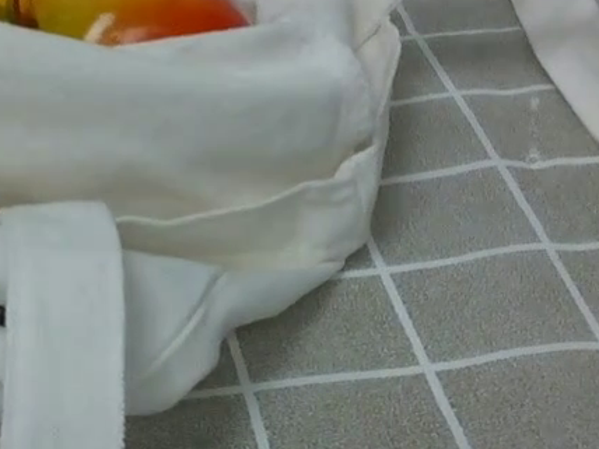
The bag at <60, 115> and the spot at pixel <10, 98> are 1.3 centimetres apart.
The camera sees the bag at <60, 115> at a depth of 29.8 centimetres.
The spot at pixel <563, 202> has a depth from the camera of 39.5 centimetres.
